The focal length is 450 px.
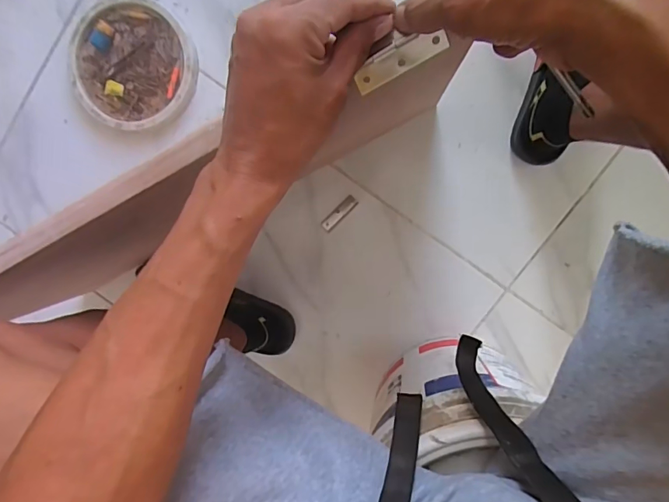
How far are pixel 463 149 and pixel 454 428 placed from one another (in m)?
0.41

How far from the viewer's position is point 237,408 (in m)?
0.36

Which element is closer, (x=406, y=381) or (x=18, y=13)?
(x=406, y=381)

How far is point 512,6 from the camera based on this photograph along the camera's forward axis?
8.46 inches

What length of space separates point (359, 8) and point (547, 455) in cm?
32.7

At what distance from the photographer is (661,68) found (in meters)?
0.18

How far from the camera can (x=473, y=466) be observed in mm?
392

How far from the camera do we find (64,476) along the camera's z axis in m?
0.20

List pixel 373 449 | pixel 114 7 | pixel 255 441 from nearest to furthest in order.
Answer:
pixel 255 441, pixel 373 449, pixel 114 7

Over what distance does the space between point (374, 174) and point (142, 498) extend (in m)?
0.53

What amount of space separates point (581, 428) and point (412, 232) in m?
0.40

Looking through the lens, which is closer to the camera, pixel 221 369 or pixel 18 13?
pixel 221 369

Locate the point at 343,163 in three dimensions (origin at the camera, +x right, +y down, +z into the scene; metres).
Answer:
(0.014, -0.131, 0.676)

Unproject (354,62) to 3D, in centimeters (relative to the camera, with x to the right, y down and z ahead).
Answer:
(1.2, -11.3, 27.1)

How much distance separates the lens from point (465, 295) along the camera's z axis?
681 millimetres

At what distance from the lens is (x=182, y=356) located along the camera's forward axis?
0.771 ft

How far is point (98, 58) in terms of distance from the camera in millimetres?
703

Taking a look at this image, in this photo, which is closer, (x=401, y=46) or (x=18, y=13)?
(x=401, y=46)

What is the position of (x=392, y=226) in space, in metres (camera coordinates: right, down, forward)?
(0.089, -0.037, 0.686)

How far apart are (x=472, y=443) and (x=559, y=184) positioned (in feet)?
1.37

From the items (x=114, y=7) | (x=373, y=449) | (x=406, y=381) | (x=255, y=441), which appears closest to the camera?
(x=255, y=441)

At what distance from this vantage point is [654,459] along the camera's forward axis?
0.27 m

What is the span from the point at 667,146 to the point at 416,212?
1.574 feet
